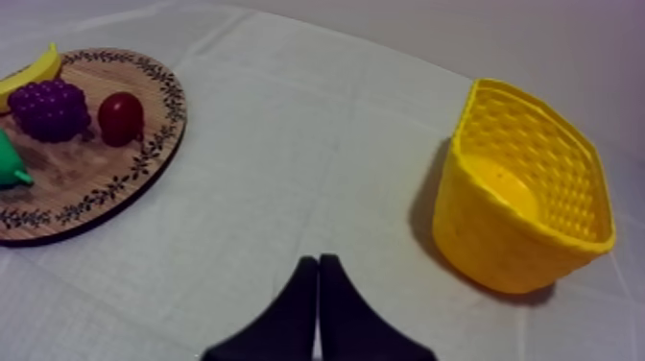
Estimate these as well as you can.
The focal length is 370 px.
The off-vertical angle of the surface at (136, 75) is 81 deg.
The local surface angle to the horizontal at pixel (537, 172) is 77 deg.
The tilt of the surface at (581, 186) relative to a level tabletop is 81 deg.
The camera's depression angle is 46 deg.
